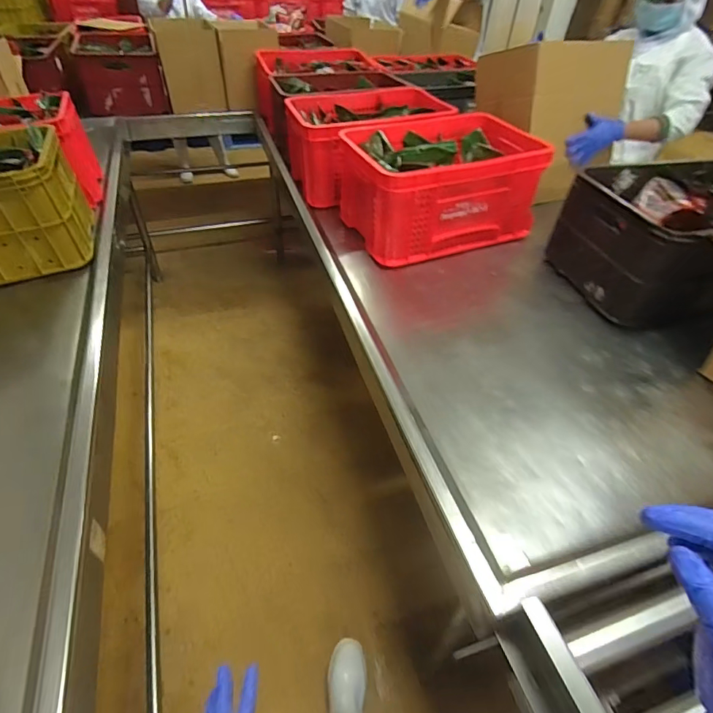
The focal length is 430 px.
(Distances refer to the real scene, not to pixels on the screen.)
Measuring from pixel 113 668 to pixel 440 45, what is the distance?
2782 mm

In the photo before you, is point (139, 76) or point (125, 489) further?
point (139, 76)

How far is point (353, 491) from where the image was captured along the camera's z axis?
149.6 centimetres

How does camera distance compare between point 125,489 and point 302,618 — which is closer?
point 302,618

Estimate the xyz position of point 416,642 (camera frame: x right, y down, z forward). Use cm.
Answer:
(16.6, 79.9, 121.3)

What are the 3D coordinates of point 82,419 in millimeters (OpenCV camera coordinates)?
(-486, 112, 769)

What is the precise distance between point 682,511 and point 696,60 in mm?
1736

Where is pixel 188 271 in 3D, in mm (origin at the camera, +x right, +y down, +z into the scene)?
(-1013, -514, 2625)

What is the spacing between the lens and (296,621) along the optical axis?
1.28 m

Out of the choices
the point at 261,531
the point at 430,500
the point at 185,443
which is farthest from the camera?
the point at 185,443

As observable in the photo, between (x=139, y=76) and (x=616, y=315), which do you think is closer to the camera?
(x=616, y=315)

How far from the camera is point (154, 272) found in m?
2.42

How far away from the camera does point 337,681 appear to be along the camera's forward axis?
1.08 m

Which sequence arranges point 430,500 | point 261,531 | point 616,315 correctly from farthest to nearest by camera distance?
point 261,531, point 616,315, point 430,500

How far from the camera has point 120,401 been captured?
5.818 feet

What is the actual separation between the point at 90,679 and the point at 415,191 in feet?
3.57

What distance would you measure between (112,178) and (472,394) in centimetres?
140.6

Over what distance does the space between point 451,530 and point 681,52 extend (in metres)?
1.68

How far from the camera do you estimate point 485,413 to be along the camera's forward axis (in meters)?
0.86

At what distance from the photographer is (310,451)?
5.430 feet

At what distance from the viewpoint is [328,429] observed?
5.567 feet

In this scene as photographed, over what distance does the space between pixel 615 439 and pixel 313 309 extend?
5.286 ft

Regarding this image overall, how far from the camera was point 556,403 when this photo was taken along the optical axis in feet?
2.90
